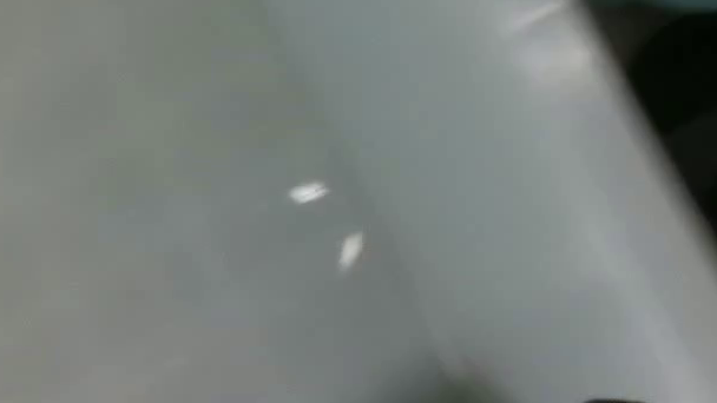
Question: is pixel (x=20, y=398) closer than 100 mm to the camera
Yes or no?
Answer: No.

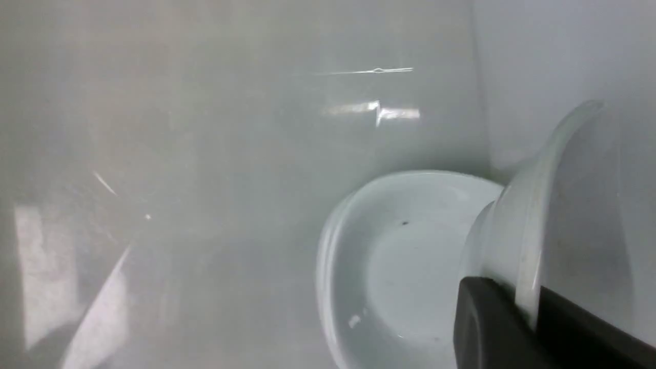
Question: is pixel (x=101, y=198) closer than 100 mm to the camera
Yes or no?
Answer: No.

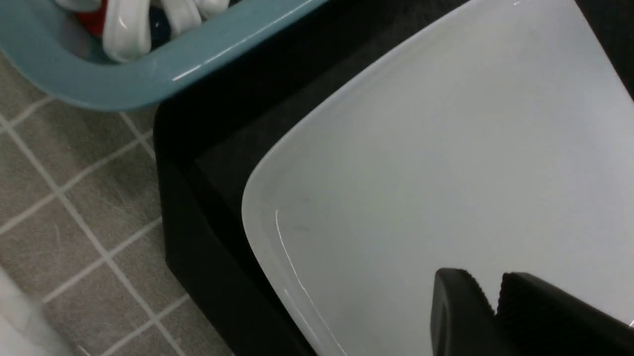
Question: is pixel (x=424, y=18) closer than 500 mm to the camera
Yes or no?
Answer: Yes.

